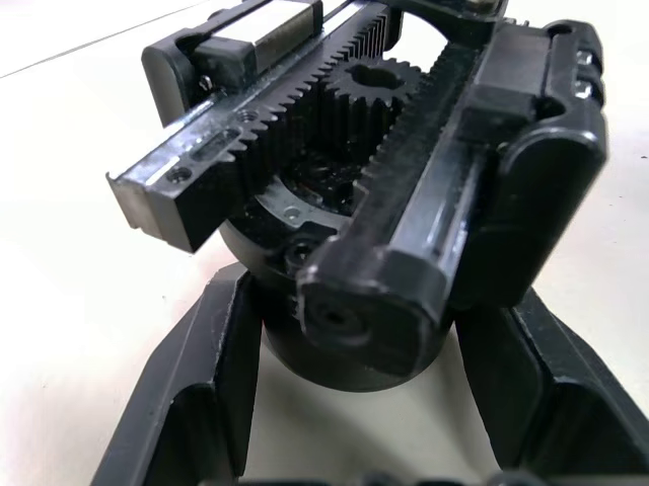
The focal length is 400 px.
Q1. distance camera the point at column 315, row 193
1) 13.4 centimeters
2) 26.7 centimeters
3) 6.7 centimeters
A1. 3) 6.7 centimeters

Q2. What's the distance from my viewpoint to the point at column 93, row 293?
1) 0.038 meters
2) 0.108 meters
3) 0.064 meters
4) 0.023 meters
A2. 2) 0.108 meters

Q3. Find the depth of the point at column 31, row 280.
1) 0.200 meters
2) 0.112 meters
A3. 2) 0.112 meters

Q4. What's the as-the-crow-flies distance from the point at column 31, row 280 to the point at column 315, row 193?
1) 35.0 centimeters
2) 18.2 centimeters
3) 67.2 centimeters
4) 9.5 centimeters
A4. 4) 9.5 centimeters

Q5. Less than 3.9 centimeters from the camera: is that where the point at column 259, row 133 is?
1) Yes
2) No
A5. 2) No

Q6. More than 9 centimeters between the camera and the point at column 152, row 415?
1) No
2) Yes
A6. 1) No

